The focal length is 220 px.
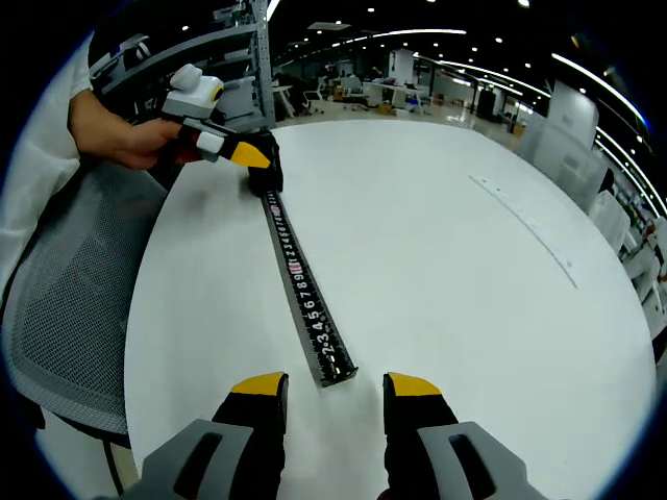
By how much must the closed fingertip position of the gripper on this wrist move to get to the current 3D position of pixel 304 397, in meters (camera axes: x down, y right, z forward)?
(0.031, -0.026, 0.008)

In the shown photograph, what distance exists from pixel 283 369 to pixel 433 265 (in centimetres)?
16.6

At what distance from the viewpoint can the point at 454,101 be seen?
143.81 inches

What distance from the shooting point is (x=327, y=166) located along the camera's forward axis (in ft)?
1.09

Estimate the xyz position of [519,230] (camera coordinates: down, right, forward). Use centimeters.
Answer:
(-5.1, 27.7, 24.7)

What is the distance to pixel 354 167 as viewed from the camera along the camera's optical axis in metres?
0.33

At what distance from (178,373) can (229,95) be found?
137.7 centimetres

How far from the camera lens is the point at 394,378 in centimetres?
9.3

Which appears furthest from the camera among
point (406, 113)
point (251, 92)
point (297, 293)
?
point (406, 113)

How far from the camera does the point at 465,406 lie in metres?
0.12

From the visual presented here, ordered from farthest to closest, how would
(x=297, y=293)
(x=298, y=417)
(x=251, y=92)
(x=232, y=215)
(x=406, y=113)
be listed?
(x=406, y=113) → (x=251, y=92) → (x=232, y=215) → (x=297, y=293) → (x=298, y=417)

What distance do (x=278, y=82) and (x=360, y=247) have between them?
4.87 meters

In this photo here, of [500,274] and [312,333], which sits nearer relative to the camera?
[312,333]

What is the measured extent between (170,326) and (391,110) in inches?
181.76

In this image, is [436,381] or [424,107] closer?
[436,381]

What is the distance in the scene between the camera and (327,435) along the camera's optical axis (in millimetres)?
116

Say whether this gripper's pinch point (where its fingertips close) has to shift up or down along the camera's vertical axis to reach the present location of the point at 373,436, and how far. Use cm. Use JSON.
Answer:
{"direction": "down", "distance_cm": 5.5}

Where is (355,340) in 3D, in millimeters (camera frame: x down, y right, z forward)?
(57, 15, 161)

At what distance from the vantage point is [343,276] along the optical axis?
0.20 m

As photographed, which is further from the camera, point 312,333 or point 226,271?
point 226,271

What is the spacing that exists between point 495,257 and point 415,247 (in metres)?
0.11

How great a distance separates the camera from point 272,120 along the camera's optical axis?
93.4cm

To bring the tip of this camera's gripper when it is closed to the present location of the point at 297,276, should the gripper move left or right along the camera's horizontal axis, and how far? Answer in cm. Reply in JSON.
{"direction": "left", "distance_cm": 3.8}

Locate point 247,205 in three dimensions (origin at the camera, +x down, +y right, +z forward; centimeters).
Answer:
(-7.9, -11.9, 27.2)

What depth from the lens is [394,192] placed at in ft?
0.94

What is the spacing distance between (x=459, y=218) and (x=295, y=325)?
0.24 metres

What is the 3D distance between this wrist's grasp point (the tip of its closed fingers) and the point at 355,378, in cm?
2.7
